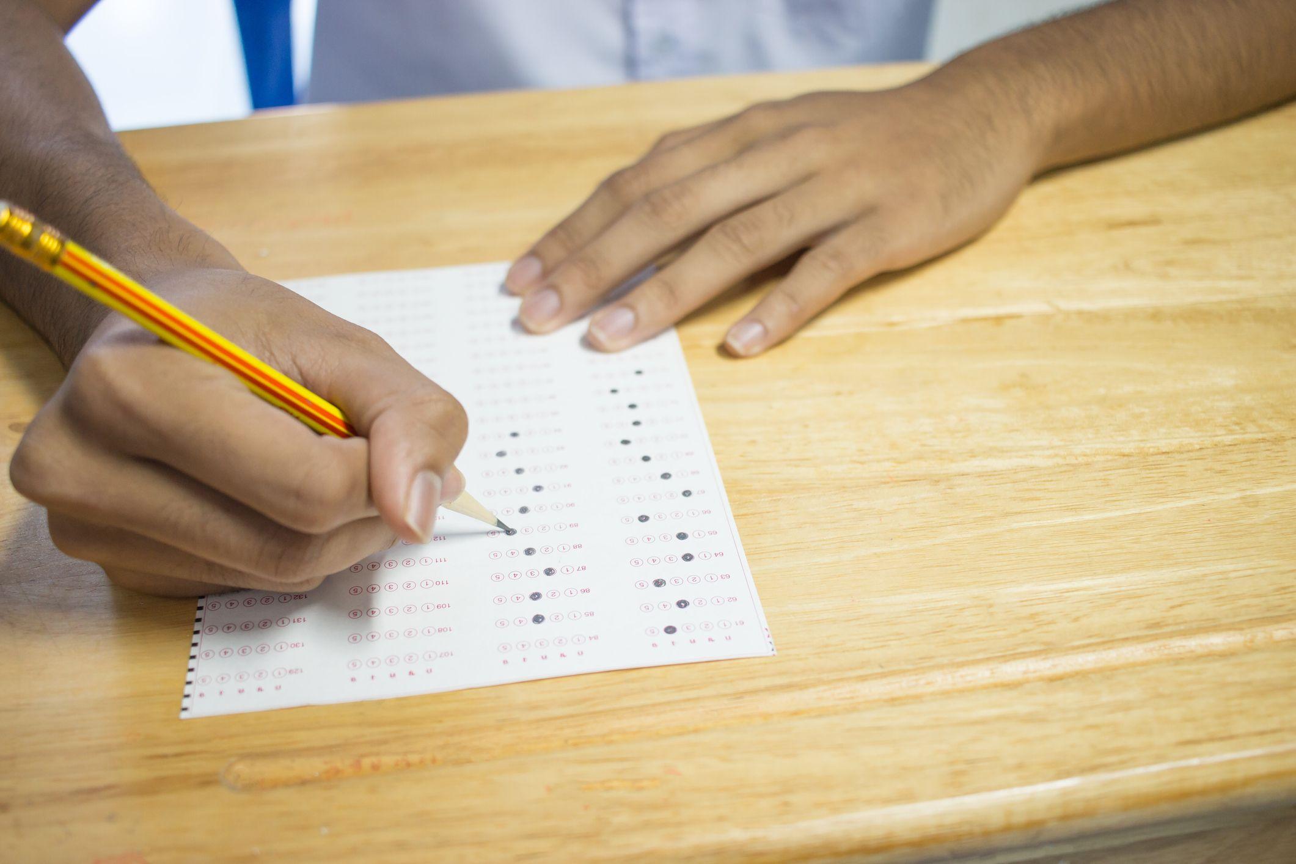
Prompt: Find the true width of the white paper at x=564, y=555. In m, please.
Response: 0.170m

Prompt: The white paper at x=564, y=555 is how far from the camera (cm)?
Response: 35.5cm

